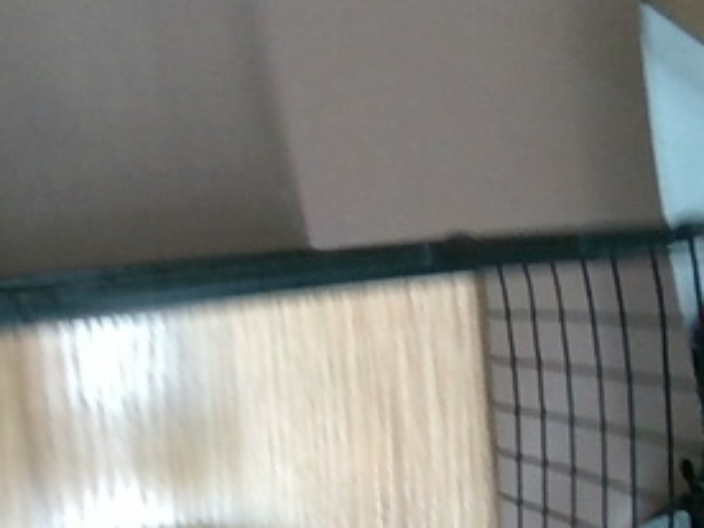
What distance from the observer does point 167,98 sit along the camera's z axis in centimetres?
40.4

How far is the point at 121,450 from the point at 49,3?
0.218m

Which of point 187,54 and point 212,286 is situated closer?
point 212,286

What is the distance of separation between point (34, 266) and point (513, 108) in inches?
8.65

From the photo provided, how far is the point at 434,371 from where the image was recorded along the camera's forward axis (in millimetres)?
271

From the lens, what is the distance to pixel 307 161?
16.73 inches

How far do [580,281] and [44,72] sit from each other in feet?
0.830

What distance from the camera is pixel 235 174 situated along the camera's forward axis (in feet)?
1.358

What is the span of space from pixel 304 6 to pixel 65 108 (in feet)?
0.355

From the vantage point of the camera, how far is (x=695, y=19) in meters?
0.485

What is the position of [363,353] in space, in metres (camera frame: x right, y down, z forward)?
(0.003, 0.024, 0.264)

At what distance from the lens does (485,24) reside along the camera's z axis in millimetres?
454

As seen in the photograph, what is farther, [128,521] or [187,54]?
[187,54]

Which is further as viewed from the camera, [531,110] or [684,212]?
[684,212]

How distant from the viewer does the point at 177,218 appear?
1.329 feet

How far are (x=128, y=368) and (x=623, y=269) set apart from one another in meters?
0.298

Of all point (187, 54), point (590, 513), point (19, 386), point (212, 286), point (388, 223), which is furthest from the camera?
point (590, 513)

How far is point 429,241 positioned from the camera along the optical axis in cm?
44.4

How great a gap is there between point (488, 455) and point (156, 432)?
0.309 ft

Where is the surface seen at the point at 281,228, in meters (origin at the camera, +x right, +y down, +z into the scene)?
(-0.030, -0.014, 0.421)

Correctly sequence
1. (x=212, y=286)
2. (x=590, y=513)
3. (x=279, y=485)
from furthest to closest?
(x=590, y=513)
(x=279, y=485)
(x=212, y=286)

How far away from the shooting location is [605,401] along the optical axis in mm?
475

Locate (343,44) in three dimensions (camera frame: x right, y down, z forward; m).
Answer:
(-0.005, -0.090, 0.431)
